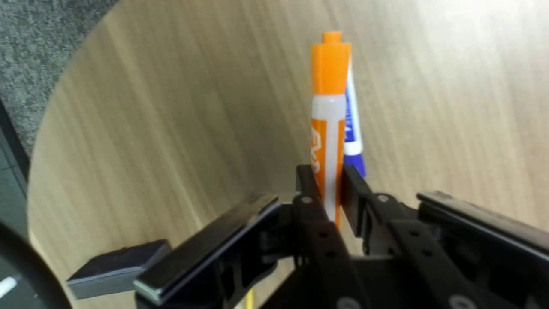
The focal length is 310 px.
### Tell me the distance from the viewpoint to the orange marker at x=329, y=107. Report lengths in mm. A rough figure will do. Write numbers in words.
One hundred forty-eight millimetres.

### For this image, determine the depth of pixel x=274, y=84. Report lengths in mm. A rough figure will do. Write numbers in words.
Two hundred ninety-five millimetres.

### Pixel x=157, y=51 — depth? Report lengths in mm. A rough figure will do. Write numbers in words.
Three hundred thirteen millimetres.

### How much greater is the camera distance to pixel x=124, y=134 than to pixel x=304, y=40? Report lengths in mm. A rough figure will do. Write numbers in words.
Seventy-four millimetres.

